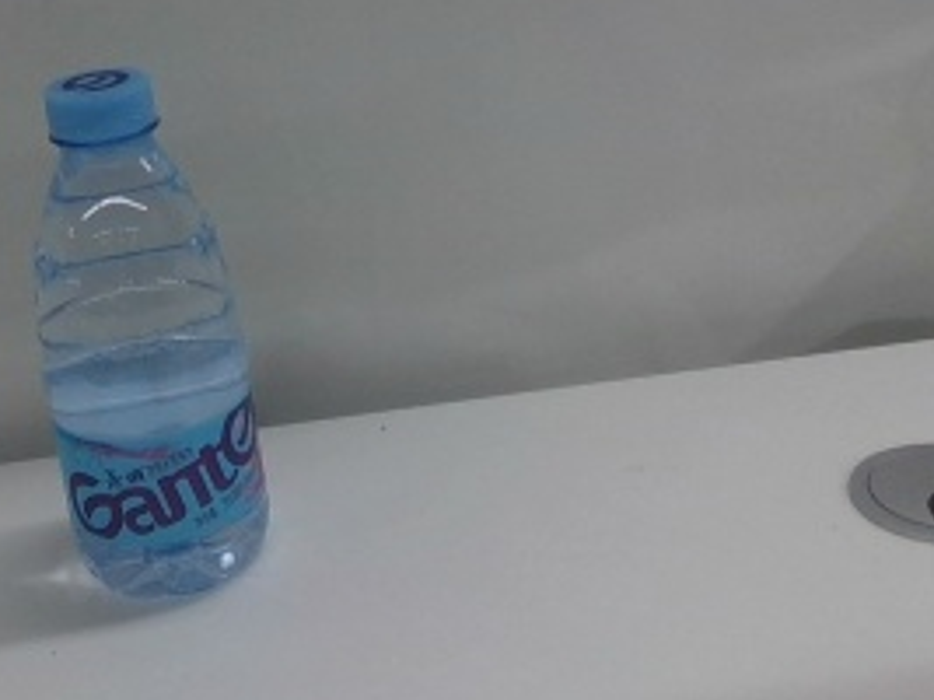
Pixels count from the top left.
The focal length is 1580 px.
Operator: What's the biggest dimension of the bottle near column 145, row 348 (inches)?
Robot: It's about 6.6 inches long.
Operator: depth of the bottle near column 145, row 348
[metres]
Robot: It's 0.482 metres away.
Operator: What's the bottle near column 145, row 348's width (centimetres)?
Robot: 6.0 centimetres
